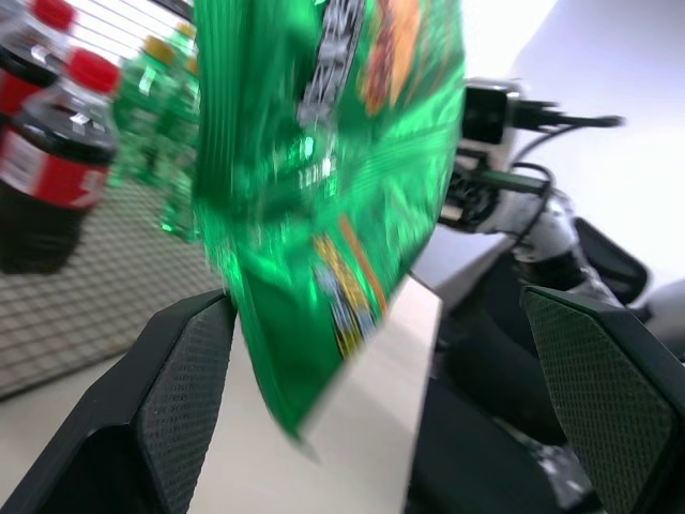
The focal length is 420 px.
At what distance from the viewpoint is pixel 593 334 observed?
77 millimetres

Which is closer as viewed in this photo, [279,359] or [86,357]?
[279,359]

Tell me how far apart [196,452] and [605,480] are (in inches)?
2.83

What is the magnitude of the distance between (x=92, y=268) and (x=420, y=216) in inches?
11.23

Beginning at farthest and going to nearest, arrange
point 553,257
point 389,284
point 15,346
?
point 553,257 > point 15,346 > point 389,284

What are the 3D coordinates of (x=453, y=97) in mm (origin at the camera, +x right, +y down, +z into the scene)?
(50, -73, 190)

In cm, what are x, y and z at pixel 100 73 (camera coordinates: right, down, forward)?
(-14.6, -11.3, 25.2)

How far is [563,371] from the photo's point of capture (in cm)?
8.7

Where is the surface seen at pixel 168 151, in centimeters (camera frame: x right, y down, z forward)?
(-20.0, -12.5, 48.4)

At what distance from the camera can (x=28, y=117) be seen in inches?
9.74

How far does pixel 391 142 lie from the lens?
14.7cm

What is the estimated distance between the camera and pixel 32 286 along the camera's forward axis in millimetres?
286

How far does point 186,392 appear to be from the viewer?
0.072 metres

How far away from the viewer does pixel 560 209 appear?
0.390m

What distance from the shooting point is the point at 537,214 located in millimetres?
380

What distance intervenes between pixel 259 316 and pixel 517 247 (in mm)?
373

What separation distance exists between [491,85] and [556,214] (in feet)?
0.507

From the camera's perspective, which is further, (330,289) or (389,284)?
(389,284)

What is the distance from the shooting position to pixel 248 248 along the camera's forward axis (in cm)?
9.9

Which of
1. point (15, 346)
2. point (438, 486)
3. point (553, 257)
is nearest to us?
point (15, 346)

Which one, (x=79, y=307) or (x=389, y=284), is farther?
(x=79, y=307)

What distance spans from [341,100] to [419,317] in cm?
61.0

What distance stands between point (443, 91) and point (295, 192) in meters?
0.106
